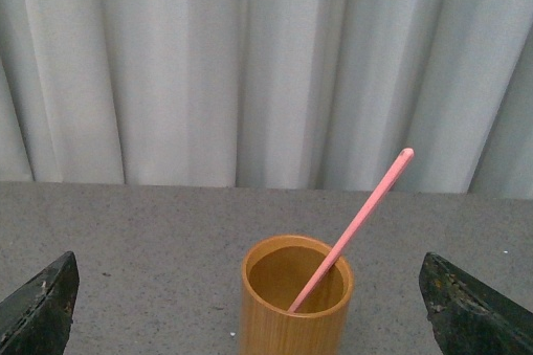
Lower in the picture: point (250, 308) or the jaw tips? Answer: point (250, 308)
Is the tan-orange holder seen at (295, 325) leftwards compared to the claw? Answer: no
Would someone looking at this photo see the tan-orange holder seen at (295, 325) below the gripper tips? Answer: yes
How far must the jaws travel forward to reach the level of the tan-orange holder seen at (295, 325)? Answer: 11.6 centimetres
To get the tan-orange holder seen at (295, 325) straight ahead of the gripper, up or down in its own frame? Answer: down
